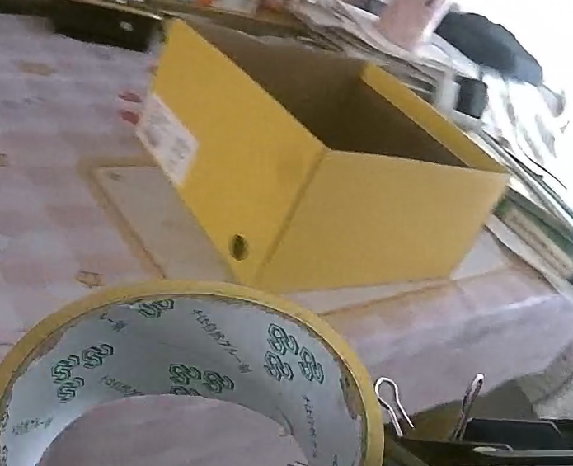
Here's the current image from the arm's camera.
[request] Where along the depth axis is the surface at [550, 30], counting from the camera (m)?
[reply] 2.03 meters
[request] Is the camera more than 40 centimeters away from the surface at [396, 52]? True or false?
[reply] true
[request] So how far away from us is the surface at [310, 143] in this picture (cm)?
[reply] 37 centimeters
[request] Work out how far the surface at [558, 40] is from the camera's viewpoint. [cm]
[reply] 210 centimeters
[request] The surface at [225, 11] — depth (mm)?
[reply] 941 millimeters
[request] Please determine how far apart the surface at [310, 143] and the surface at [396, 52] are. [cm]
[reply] 65 centimeters
